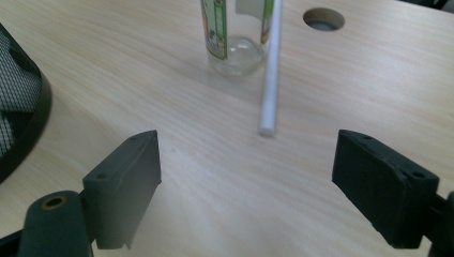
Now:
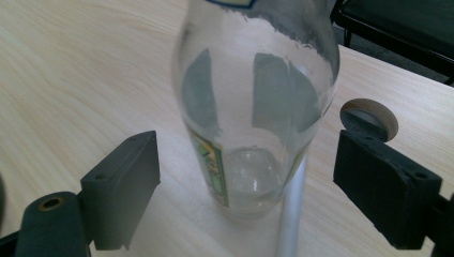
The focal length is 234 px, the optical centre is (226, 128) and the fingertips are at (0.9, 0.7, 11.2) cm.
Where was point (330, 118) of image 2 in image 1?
[293, 18]
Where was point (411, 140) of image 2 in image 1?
[354, 28]
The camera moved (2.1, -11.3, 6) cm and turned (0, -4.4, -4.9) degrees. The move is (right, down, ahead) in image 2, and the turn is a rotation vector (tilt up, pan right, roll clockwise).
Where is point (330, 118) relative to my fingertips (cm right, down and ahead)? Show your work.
Match in image 1: (293, 18)
Lens distortion: small
Corrected for the turn = (293, 18) rotated by (0, 4.4, 4.9) degrees = (322, 22)
Disparity in y = 22 - 118 = -96 px
Pixels from centre = 22 - 128 = -106 px
Depth = (focal length * move down - pixels from centre * move ahead) / disparity = (234 * (-11.3) - (-106) * 6) / (-96) = (-2644.2 - (-636)) / (-96) = -2008.2 / (-96) = 20.9 cm
Right of the camera = (x - centre x) * depth / focal length = (330 - 226) * 20.9 / 234 = 9.3 cm
Down from the camera = (y - centre y) * depth / focal length = (118 - 128) * 20.9 / 234 = -0.9 cm
Offset = (right, down, depth) - fingertips = (9.3, -0.9, 20.9) - (0.9, 0.7, 11.2) = (8.4, -1.6, 9.7) cm
Between the fingers? no
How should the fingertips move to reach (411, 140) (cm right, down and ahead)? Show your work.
Match in image 1: (354, 28)
Lens distortion: small
Corrected for the turn = (354, 28) rotated by (0, 4.4, 4.9) degrees = (387, 36)
Disparity in y = 36 - 140 = -104 px
Pixels from centre = 36 - 128 = -92 px
Depth = (focal length * move down - pixels from centre * move ahead) / disparity = (234 * (-11.3) - (-92) * 6) / (-104) = (-2644.2 - (-552)) / (-104) = -2092.2 / (-104) = 20.1 cm
Right of the camera: about 16.1 cm
Down from the camera: about 1.1 cm
Offset = (right, down, depth) - fingertips = (16.1, 1.1, 20.1) - (0.9, 0.7, 11.2) = (15.2, 0.4, 8.9) cm
Between the fingers? no
